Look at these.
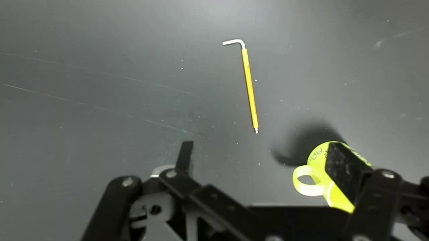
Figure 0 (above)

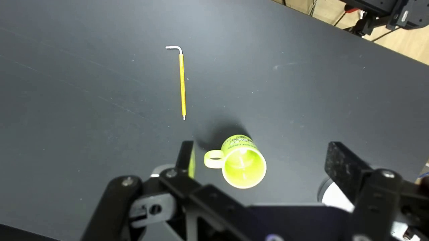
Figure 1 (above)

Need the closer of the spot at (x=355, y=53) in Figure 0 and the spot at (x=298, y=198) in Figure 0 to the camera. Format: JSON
{"value": "spot at (x=355, y=53) in Figure 0"}
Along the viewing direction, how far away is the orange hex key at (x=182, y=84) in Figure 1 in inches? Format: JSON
{"value_in": 21.1}
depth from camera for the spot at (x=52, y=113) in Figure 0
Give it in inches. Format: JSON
{"value_in": 17.0}
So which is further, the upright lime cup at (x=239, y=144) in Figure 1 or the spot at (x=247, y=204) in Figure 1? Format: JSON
{"value": "spot at (x=247, y=204) in Figure 1"}
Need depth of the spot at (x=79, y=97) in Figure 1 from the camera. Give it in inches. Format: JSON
{"value_in": 21.1}
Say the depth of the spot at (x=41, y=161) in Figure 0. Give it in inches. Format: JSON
{"value_in": 18.2}
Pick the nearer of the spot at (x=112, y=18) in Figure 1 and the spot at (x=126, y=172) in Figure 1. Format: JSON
{"value": "spot at (x=112, y=18) in Figure 1"}
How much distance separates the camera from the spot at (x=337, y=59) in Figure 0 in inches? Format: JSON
{"value_in": 15.3}
